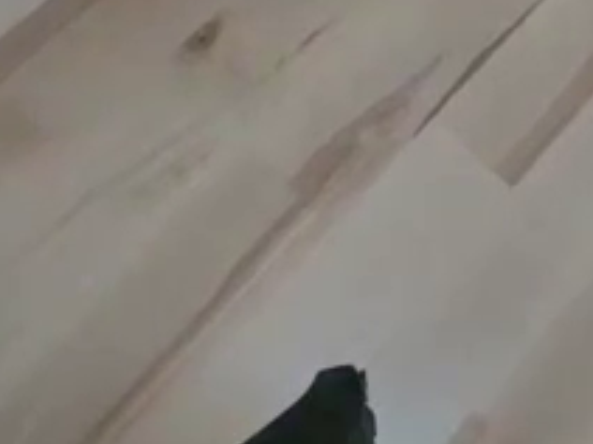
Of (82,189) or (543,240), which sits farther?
(543,240)

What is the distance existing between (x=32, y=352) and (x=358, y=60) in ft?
0.534

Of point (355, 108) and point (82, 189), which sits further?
point (355, 108)

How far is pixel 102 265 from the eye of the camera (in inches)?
13.17

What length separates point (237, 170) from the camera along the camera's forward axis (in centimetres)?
35.0

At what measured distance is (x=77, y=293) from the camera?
0.331 m

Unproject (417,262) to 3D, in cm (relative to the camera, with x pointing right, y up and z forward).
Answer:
(4.8, -1.6, 35.2)

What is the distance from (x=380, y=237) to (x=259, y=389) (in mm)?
73

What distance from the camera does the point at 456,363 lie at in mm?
346

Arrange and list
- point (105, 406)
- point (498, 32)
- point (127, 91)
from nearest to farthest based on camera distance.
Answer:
point (105, 406)
point (127, 91)
point (498, 32)

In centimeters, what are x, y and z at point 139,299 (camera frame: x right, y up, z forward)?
(-5.4, -2.8, 33.4)

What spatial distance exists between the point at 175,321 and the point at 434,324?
3.79 inches

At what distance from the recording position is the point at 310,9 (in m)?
0.368

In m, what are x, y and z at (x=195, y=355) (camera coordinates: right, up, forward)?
(-0.035, -0.048, 0.333)

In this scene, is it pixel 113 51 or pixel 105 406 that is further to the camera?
pixel 113 51

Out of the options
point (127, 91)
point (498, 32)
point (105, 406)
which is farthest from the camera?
point (498, 32)

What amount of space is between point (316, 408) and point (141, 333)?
245 mm

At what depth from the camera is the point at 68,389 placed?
0.324 meters

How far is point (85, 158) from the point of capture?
0.342 metres

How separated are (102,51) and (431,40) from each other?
0.128 m

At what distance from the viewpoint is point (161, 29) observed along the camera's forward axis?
0.357m

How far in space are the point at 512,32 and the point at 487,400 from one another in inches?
6.12

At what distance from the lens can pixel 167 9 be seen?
1.177 feet
